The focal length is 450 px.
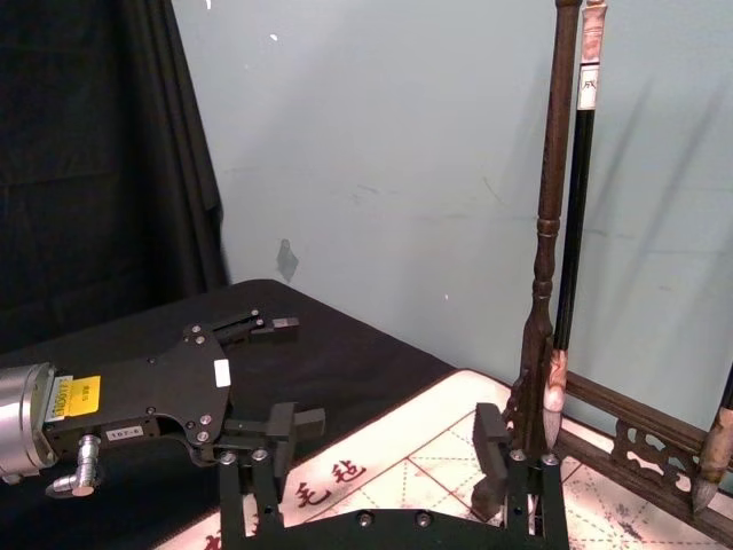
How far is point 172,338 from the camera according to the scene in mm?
590

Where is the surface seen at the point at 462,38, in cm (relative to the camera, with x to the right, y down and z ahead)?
(8.6, -20.6, 39.0)

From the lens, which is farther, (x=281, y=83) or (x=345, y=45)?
(x=281, y=83)

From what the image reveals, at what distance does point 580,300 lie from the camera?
0.376 meters

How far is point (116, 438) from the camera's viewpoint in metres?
0.245

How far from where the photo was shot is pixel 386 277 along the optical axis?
0.553 m

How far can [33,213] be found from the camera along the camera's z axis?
707mm

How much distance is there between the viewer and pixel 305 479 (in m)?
0.357

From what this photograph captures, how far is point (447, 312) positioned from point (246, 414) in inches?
9.18

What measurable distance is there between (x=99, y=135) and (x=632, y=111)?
30.31 inches

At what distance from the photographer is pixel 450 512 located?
319 mm

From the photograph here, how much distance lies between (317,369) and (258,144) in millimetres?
363

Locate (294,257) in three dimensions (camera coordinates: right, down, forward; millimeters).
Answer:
(-105, -27, 692)

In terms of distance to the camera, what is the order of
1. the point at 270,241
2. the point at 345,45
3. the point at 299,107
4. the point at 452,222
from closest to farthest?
the point at 452,222 → the point at 345,45 → the point at 299,107 → the point at 270,241

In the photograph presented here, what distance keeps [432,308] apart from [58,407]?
36.5cm

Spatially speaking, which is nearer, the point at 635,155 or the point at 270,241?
the point at 635,155

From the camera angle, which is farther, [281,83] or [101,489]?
[281,83]

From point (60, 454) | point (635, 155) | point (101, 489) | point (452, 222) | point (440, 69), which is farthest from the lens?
point (452, 222)

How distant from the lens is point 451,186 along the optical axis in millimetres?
443

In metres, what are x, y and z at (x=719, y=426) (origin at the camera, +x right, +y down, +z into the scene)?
(0.168, 0.072, 0.211)

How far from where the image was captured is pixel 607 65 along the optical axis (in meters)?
0.309

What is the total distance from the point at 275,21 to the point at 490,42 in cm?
31.7

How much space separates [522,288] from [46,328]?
762mm
